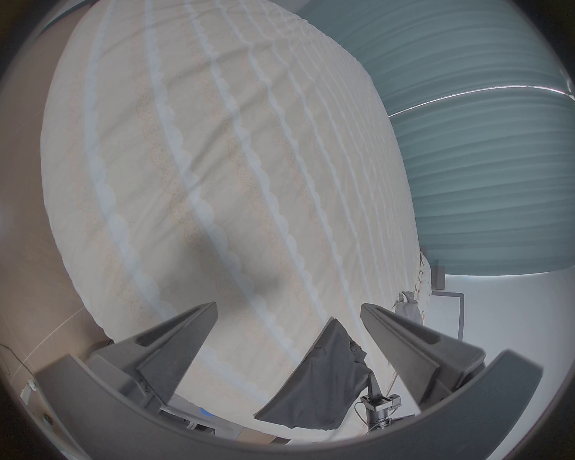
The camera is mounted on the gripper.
Input: distance from camera to the spot at <280, 371>, in m?
Output: 0.176 m
Input: the depth at the spot at <429, 226>, in m?
Output: 1.240 m
Input: For this image, is the spot at <187, 254> less than 0.081 m away from the camera? True or false?
Output: False
Input: From the camera's point of view, is the spot at <396, 211> or the spot at <334, 298> farther away?
Output: The spot at <396, 211>
Input: Let me know the depth of the spot at <320, 299>. Report lengths in m.
Output: 0.234 m
Input: Guess how far the spot at <240, 104> is from the lens. Report lengths in m.
Output: 0.160 m
Input: what's the real distance the spot at <280, 371> to the spot at <396, 211>
Report lengths in m.
Output: 0.669 m
